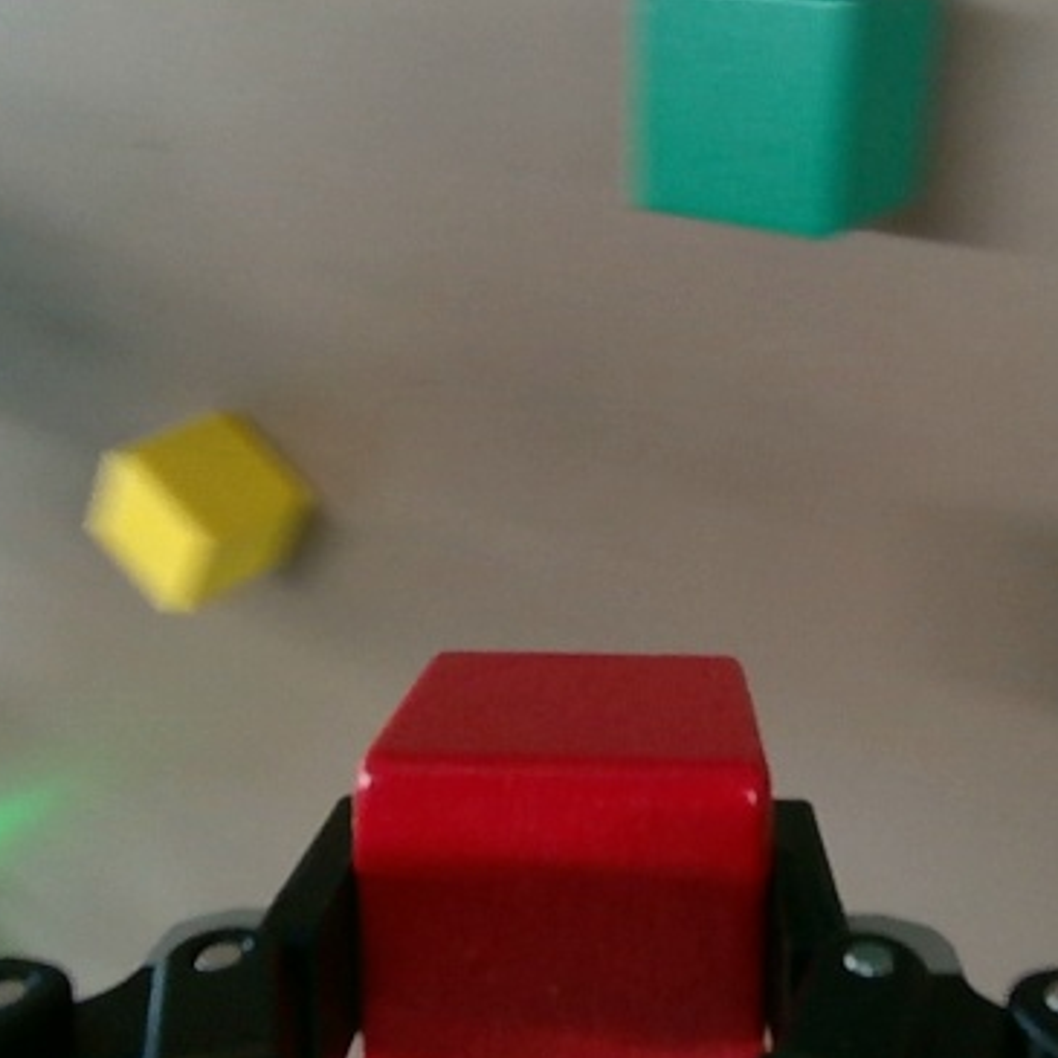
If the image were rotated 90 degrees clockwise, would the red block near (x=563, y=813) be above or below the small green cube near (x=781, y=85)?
above
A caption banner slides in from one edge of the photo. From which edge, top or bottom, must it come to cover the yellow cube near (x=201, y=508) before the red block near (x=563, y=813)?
top
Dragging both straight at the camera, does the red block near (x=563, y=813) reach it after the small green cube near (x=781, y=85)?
no
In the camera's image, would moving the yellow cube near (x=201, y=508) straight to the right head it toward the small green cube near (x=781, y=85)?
yes
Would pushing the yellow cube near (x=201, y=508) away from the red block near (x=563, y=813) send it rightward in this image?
no
